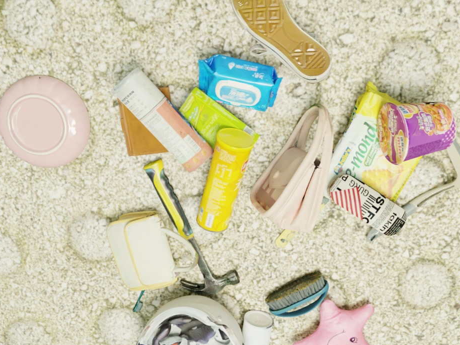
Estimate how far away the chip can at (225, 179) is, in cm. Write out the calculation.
Edges: (237, 128), (212, 231)
Actual span across the view ≈ 20.7 cm
Span in the image = √((237 - 212)² + (231 - 128)²) = 106 px
Focal length ≈ 460 px
Distance from the camera = focal length · actual span / span in the image = 460 · 20.7 / 106 = 89.8 cm
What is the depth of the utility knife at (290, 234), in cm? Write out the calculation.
Edges: (276, 246), (325, 197)
Actual span across the view ≈ 14.9 cm
Span in the image = √((325 - 276)² + (246 - 197)²) = 69 px
Distance from the camera = focal length · actual span / span in the image = 460 · 14.9 / 69 = 99.3 cm
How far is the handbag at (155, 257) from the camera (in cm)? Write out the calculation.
Edges: (111, 250), (194, 250)
Actual span across the view ≈ 17.5 cm
Span in the image = 194 - 111 = 83 px
Distance from the camera = focal length · actual span / span in the image = 460 · 17.5 / 83 = 97.0 cm
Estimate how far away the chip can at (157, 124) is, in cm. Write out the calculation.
Edges: (124, 78), (202, 164)
Actual span across the view ≈ 22.3 cm
Span in the image = √((202 - 124)² + (164 - 78)²) = 116 px
Distance from the camera = focal length · actual span / span in the image = 460 · 22.3 / 116 = 88.4 cm
